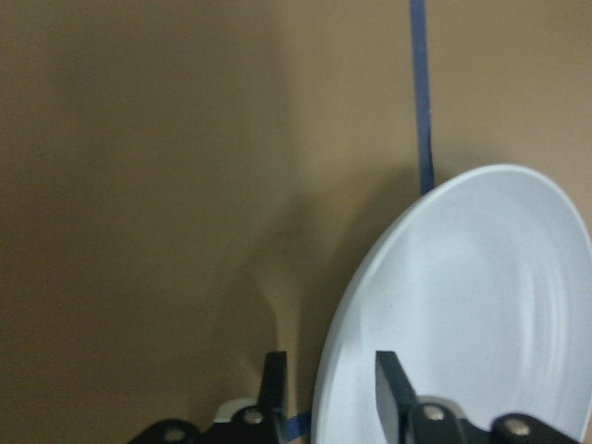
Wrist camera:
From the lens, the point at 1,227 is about 0.12 m away.
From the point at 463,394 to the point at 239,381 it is 0.13 m.
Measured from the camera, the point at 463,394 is 0.23 m away.
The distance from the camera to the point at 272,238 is 0.16 m.
